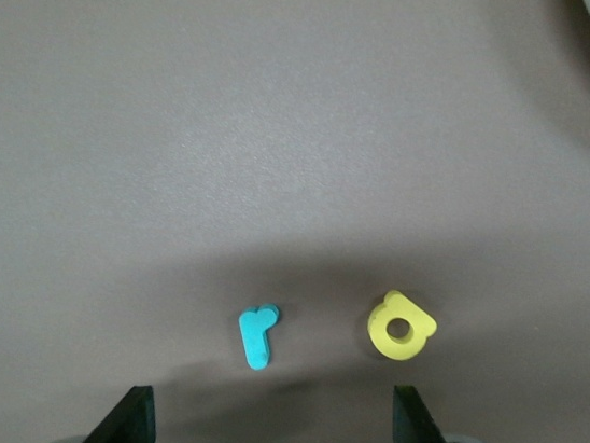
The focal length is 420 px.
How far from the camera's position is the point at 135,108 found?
18.3cm

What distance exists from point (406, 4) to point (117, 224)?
157 mm

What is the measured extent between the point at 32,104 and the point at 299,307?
0.147 metres

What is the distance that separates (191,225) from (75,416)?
4.03 inches

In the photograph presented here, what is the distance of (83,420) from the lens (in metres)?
0.186

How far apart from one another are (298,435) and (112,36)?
0.637 feet

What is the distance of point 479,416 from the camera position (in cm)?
18.3

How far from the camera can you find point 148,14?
183 mm

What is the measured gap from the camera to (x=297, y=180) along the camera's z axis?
0.598 feet

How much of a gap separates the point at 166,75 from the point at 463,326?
0.170 metres

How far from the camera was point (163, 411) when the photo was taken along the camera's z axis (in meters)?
0.185

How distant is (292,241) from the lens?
18.3 cm

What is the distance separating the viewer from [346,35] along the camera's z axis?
0.593ft

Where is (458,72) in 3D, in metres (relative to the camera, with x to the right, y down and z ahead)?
(0.070, -0.064, 0.180)

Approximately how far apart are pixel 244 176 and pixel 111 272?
0.073m

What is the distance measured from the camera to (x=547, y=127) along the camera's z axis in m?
0.180

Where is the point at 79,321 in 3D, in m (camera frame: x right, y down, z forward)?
(-0.097, 0.045, 0.185)

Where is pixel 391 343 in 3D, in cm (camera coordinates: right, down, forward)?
(4.1, 5.1, 17.4)
